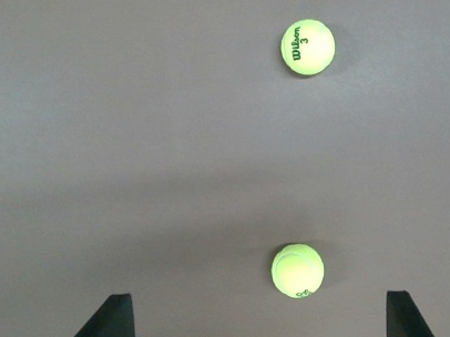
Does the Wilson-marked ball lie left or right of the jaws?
Going by the photo, right.
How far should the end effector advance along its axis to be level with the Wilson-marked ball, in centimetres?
Roughly 37.1cm ahead of the tips.
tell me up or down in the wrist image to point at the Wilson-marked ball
Up, in the camera frame.
